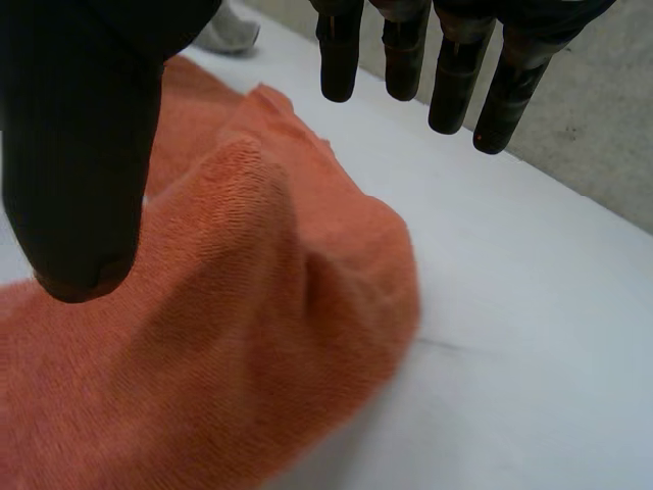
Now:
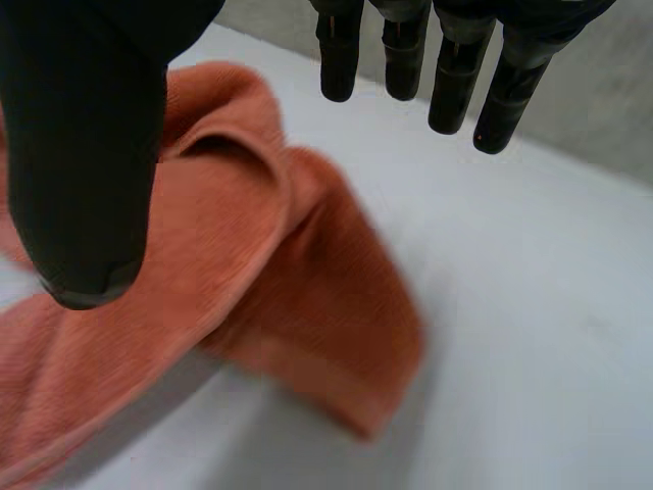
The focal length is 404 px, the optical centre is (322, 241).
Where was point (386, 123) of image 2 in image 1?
[494, 181]
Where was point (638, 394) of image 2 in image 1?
out of view
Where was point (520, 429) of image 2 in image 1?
out of view
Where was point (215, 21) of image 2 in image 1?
hidden
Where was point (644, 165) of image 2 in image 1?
out of view
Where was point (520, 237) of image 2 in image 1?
[620, 319]
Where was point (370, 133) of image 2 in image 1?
[482, 190]
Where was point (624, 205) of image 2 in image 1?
out of view
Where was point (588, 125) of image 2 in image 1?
out of view
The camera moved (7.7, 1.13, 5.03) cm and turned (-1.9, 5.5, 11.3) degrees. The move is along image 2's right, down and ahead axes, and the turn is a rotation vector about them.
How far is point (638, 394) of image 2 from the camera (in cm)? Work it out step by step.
In image 1: out of view, so can't triangulate
Depth by eye ~ 23.5 cm
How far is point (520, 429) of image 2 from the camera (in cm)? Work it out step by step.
In image 1: out of view, so can't triangulate
Depth by eye ~ 19.9 cm
